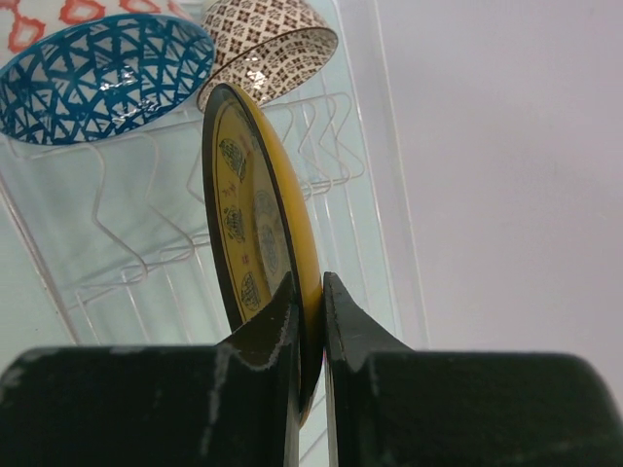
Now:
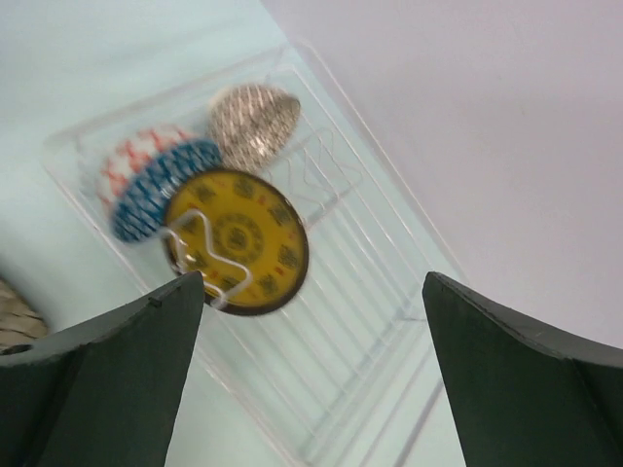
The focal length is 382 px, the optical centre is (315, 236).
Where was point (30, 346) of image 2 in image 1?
on the gripper
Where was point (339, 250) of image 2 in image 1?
hidden
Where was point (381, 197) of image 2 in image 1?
[360, 201]
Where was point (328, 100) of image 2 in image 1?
[347, 68]
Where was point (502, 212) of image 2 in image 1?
[479, 267]
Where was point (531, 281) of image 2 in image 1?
[473, 343]
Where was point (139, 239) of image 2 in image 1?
[39, 142]
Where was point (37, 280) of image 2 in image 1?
out of view
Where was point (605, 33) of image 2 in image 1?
out of view
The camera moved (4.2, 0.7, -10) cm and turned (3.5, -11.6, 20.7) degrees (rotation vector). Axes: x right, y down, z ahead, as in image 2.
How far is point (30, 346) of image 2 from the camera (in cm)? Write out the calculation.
Same point in image 1: it moves with the camera, so can't triangulate
Depth by eye: about 7.8 cm
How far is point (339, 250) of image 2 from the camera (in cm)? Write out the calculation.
Same point in image 1: hidden, so can't triangulate
Depth by eye: about 52.1 cm
